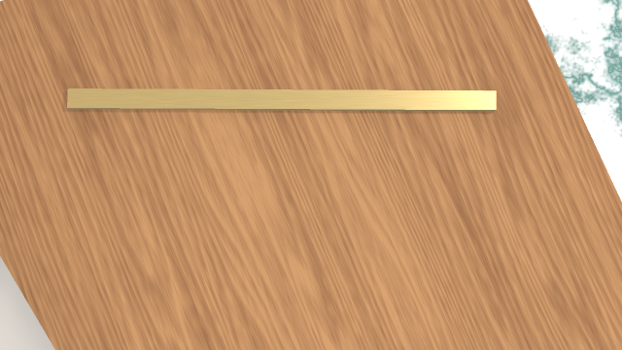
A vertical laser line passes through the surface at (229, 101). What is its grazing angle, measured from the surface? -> 90°.
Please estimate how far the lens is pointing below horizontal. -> 85°.
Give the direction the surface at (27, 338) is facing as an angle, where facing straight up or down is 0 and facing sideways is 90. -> 90°.
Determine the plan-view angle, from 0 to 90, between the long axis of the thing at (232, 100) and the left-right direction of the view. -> 0°.
